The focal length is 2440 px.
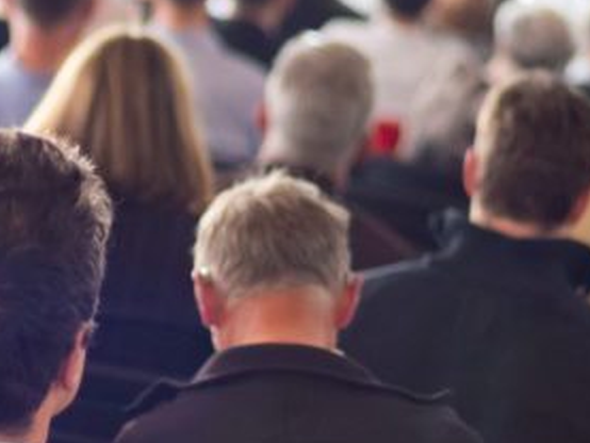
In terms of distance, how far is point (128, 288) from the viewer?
12.3 feet

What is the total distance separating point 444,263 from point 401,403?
0.94 meters

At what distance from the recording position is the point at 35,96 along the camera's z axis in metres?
5.17

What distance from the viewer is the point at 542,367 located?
3.41 m

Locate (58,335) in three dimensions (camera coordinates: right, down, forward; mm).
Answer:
(-208, 100, 2140)

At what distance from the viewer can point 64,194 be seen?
2.17m

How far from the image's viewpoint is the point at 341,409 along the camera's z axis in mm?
2560

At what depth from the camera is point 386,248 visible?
14.0 feet

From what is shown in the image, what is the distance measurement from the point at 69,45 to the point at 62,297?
3412 millimetres

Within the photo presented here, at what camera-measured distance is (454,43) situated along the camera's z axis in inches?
273

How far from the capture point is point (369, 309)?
11.6 feet

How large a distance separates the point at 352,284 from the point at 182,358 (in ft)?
2.35

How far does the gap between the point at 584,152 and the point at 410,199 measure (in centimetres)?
122

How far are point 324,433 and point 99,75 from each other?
1579 millimetres

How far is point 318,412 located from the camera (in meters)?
2.56

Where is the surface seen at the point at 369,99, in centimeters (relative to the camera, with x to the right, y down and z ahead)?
(14, -23, 466)

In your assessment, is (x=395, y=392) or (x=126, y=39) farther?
(x=126, y=39)

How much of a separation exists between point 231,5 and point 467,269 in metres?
3.92

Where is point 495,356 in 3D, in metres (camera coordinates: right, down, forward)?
(0.28, 0.19, 3.44)
